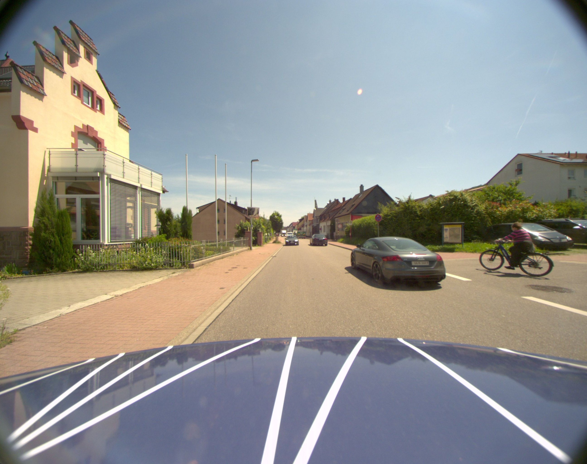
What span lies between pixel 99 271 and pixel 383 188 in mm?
36182

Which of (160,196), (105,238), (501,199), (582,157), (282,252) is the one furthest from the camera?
(582,157)

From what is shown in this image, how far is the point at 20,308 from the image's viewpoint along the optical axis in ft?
15.3

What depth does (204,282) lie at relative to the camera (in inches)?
276

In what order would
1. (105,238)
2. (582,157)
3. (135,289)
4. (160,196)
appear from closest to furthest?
(135,289)
(105,238)
(160,196)
(582,157)

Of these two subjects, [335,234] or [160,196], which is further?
[335,234]

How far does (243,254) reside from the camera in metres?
15.7

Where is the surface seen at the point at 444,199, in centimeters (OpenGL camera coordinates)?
(1081, 253, -1483)

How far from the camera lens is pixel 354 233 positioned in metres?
27.4

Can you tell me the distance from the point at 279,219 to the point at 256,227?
721 centimetres

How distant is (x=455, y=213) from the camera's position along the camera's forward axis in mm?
14527

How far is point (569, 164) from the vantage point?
2871cm

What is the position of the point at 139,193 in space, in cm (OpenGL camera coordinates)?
(-903, 235, -1200)

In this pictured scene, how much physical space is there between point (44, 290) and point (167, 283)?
3.62 meters

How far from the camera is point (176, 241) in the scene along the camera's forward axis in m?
10.2

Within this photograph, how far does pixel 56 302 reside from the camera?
16.6ft

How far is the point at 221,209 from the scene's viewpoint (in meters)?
50.6

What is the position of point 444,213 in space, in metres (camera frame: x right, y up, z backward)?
(10.77, 1.47, -14.77)

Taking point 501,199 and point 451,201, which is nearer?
point 451,201

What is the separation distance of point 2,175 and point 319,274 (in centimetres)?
1461

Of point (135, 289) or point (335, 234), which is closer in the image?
point (135, 289)

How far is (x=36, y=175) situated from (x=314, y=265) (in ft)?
44.6

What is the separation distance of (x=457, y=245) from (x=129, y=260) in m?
18.3
